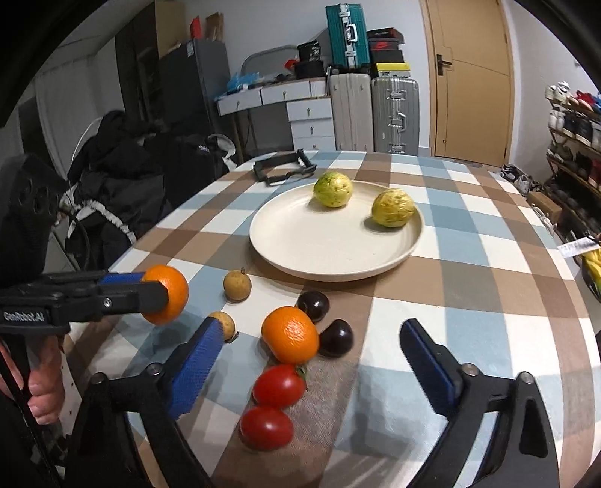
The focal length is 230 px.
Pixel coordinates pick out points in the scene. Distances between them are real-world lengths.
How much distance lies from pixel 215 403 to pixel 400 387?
13.9 centimetres

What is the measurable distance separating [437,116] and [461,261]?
2.27 m

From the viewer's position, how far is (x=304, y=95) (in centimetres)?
151.0

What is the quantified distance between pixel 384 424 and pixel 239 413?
102 mm

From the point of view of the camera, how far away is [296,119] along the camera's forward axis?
1.66 m

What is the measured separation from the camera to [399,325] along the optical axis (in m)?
0.18

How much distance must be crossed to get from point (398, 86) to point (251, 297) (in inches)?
71.78

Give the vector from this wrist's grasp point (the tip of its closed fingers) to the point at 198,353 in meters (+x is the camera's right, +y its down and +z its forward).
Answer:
(-0.048, 0.002, -0.047)

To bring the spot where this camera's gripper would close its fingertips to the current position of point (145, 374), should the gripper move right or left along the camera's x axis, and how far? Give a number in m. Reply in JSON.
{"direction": "left", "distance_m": 0.061}

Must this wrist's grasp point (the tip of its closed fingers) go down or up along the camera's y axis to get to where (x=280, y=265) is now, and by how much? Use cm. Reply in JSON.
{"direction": "up", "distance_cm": 3.1}

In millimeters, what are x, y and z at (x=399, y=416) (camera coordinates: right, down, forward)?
(60, 106, 122)

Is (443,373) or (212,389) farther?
(212,389)

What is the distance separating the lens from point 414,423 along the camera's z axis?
0.379 feet

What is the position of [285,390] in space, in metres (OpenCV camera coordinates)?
(-0.016, 0.082, 0.127)

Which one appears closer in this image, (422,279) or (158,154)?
(422,279)

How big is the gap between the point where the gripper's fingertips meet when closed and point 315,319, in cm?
5.7

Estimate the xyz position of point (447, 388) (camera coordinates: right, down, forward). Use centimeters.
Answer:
(4.7, 4.4, 6.0)

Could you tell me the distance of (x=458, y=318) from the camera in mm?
172

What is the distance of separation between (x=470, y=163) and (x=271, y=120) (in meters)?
2.14

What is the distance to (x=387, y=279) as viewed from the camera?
0.22m

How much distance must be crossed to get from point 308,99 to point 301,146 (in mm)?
432

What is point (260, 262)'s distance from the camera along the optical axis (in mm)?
262

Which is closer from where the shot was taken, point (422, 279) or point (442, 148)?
point (422, 279)

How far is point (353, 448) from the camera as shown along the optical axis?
0.11 m

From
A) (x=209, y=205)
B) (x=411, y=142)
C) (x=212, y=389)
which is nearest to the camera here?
(x=212, y=389)

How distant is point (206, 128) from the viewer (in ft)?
5.84

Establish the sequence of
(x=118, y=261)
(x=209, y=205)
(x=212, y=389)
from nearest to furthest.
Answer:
1. (x=212, y=389)
2. (x=118, y=261)
3. (x=209, y=205)
